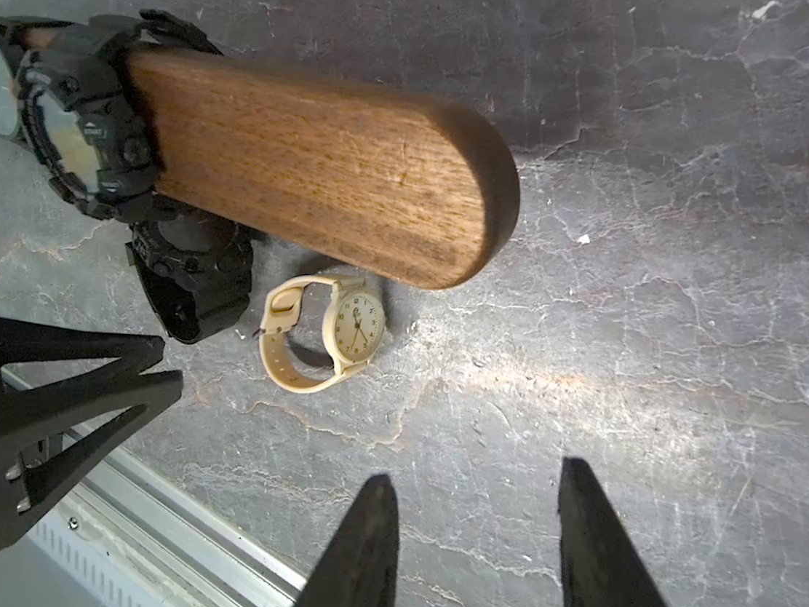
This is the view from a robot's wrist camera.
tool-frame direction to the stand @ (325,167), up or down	up
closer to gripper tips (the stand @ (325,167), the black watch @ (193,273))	the stand
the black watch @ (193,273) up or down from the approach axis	down
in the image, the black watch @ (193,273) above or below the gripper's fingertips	above
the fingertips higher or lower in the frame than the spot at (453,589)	higher
